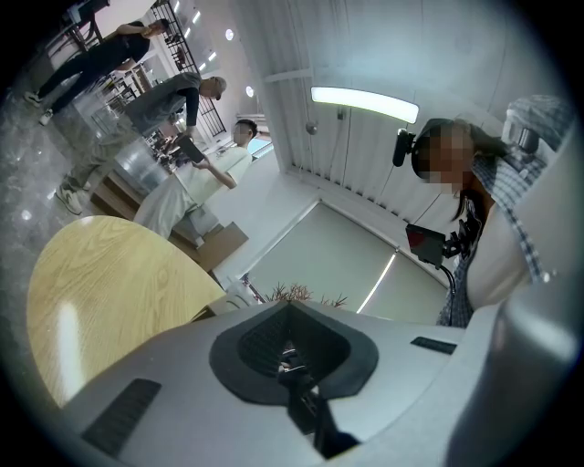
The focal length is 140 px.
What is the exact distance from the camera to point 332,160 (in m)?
2.104

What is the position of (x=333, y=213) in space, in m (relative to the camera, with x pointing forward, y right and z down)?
(2.521, 0.815, -0.368)

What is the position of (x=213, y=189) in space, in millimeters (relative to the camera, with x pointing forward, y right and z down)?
(1044, -649, -372)

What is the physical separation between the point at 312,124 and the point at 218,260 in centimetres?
250.5

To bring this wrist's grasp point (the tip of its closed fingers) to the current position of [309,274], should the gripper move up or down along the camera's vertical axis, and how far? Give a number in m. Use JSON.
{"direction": "down", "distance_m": 0.585}

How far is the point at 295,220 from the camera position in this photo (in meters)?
2.481

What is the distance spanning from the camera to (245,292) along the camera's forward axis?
1847mm

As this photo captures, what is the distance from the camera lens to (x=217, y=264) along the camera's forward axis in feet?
7.062

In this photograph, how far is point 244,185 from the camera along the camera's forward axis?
307.2 cm

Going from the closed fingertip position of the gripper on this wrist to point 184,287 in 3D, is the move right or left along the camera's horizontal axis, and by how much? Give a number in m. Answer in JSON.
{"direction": "left", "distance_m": 0.295}

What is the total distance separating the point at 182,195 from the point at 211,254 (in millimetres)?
1598

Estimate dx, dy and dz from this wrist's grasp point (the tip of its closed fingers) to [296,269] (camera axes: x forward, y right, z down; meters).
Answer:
(2.051, 0.084, 0.527)

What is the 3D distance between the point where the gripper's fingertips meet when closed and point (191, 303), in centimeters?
33.6

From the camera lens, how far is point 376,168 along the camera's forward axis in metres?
1.634

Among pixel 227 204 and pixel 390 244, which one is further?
pixel 227 204

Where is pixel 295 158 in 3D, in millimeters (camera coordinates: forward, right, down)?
(2745, 105, -1617)

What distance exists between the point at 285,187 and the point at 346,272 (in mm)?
2023

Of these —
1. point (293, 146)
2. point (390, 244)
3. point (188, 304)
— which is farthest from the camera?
point (293, 146)

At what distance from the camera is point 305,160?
257.6 cm

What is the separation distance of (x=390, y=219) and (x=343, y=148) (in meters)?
1.333

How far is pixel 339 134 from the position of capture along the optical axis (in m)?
1.643

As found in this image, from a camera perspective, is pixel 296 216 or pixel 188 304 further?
pixel 296 216

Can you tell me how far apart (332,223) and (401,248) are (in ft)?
4.175

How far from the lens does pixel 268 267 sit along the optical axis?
2.249 meters

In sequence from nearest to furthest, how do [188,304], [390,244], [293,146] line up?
[188,304] < [390,244] < [293,146]

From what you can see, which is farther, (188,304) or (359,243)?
(359,243)

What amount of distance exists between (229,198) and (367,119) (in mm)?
2913
